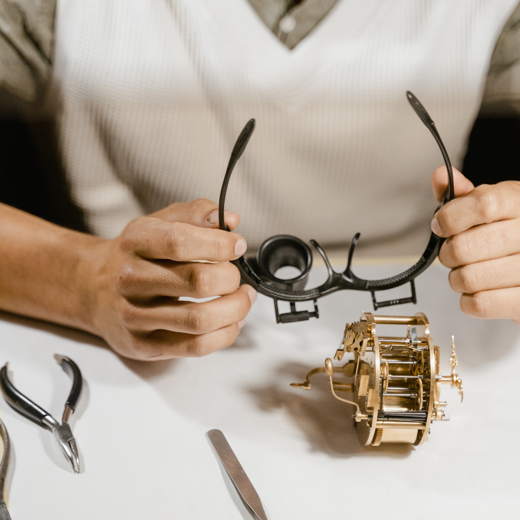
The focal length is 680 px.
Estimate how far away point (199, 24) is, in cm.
53.0
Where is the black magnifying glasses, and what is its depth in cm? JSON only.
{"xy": [303, 255], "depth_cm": 45.9}
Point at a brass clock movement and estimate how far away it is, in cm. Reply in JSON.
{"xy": [390, 379], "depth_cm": 39.3}
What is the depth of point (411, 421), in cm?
38.3
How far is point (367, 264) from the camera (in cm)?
55.7
